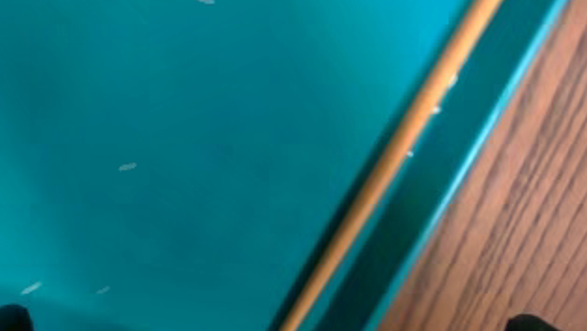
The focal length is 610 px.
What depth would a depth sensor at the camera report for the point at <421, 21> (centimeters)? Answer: 21.4
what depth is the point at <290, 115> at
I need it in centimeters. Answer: 22.1
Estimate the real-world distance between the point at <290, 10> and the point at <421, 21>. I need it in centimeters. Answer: 4.7
